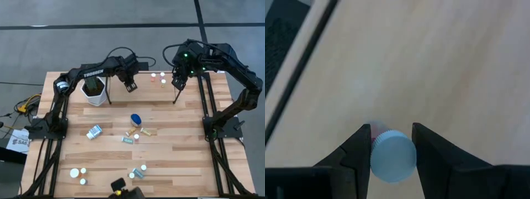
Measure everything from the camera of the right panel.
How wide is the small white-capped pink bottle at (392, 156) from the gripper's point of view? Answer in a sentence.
The breadth of the small white-capped pink bottle at (392, 156) is about 2.3 cm.
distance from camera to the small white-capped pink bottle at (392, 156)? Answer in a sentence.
From where the picture was taken, the small white-capped pink bottle at (392, 156) is about 9.3 cm away.
